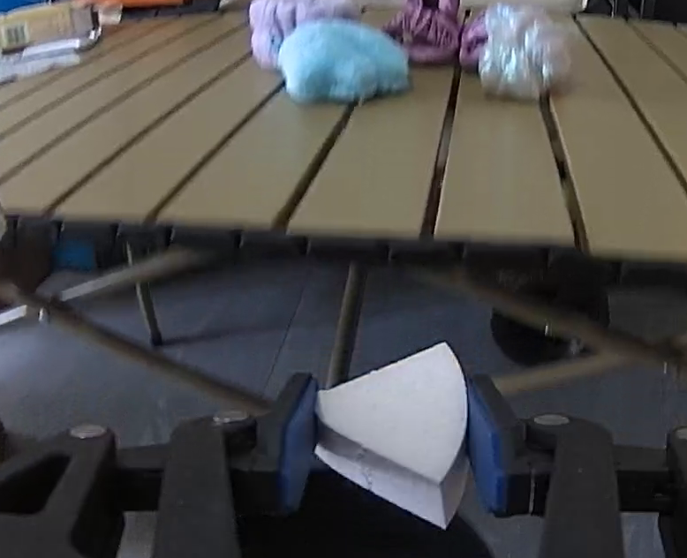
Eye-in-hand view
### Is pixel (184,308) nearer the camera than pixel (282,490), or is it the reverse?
pixel (282,490)

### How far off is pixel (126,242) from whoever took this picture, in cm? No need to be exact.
approximately 28 cm

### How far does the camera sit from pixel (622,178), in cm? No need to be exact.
approximately 29 cm

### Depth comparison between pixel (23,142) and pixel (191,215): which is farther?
pixel (23,142)

